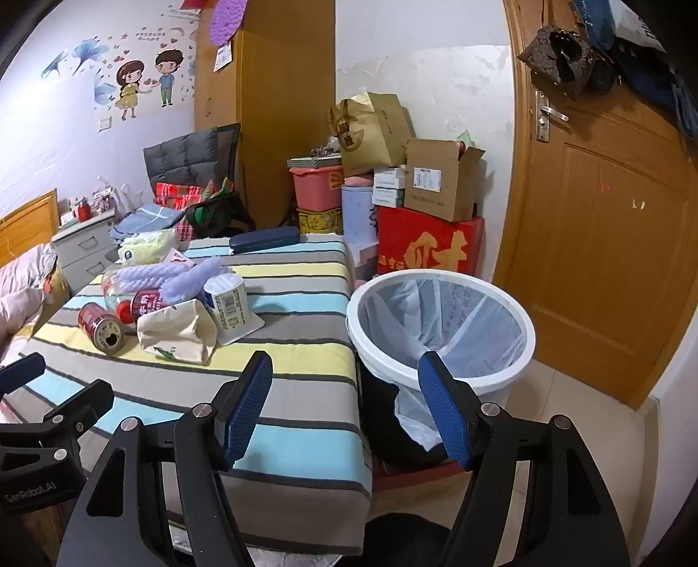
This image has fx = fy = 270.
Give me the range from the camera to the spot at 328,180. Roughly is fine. The depth of the spot at 328,180 is 1.09 m.
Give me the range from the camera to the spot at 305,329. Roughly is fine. The depth of the spot at 305,329 is 0.29 m.
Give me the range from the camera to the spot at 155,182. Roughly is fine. The depth of the spot at 155,182 is 0.87 m.
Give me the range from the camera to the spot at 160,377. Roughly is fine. The depth of the spot at 160,377 is 0.21 m.
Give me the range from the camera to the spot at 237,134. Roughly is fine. The depth of the spot at 237,134 is 0.86 m.
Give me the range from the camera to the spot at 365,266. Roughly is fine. The depth of the spot at 365,266 is 1.12 m.
